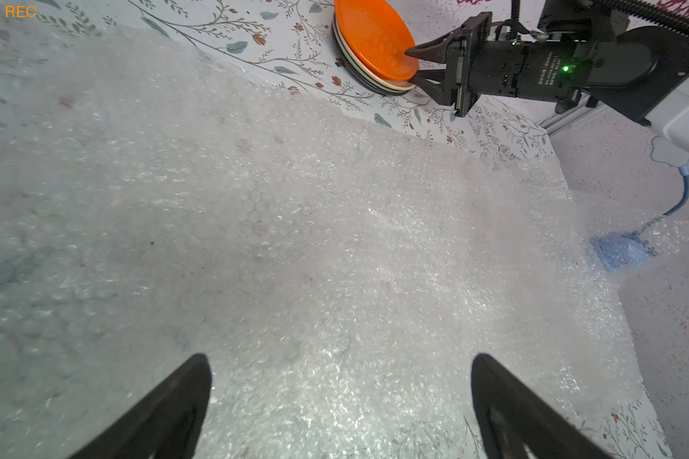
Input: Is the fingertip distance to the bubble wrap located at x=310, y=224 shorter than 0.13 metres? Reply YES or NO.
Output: NO
